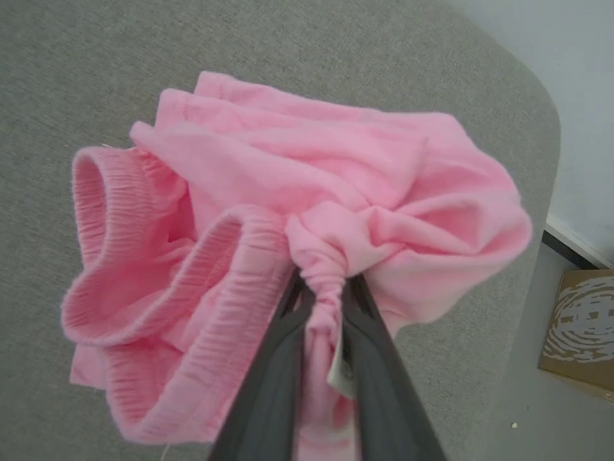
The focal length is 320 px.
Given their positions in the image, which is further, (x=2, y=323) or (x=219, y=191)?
(x=2, y=323)

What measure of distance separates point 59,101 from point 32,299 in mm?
106

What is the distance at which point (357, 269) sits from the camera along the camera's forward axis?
0.089 m

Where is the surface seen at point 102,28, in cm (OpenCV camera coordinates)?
(-11.8, -11.7, 18.4)

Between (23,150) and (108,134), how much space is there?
0.136ft

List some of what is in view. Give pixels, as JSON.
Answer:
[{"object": "garment", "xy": [316, 160]}]

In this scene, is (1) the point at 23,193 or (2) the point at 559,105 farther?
(2) the point at 559,105

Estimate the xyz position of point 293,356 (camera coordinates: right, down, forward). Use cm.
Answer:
(-0.3, 2.6, 6.6)

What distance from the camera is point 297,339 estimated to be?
0.228 feet

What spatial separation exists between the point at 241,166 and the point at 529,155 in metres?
0.293

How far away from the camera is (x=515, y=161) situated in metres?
0.270

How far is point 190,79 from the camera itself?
0.193 meters

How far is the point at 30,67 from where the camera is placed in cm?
17.1

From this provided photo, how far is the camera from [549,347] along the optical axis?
2.033 ft

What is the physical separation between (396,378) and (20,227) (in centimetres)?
19.8

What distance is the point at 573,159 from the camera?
47.4 centimetres

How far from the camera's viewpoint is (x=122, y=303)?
0.132 metres

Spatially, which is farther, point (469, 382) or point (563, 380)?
point (563, 380)
